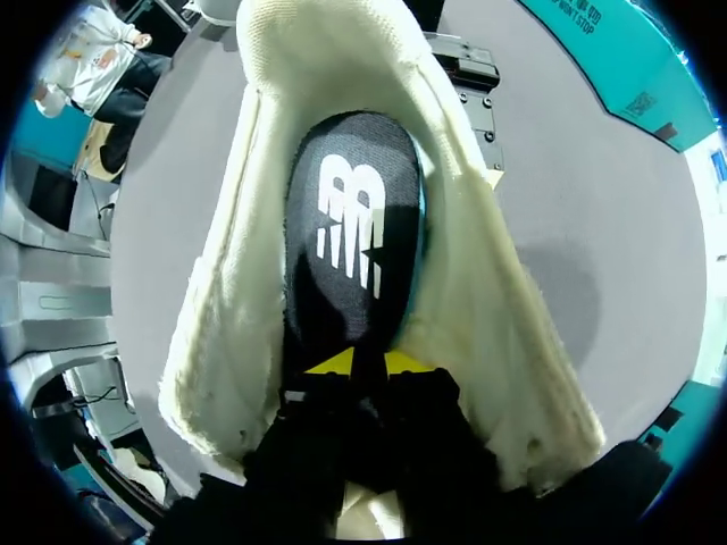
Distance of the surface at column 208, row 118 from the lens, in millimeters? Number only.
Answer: 169
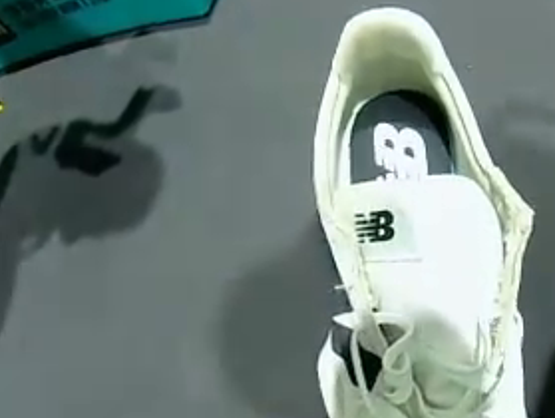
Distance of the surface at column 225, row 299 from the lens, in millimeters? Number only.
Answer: 272
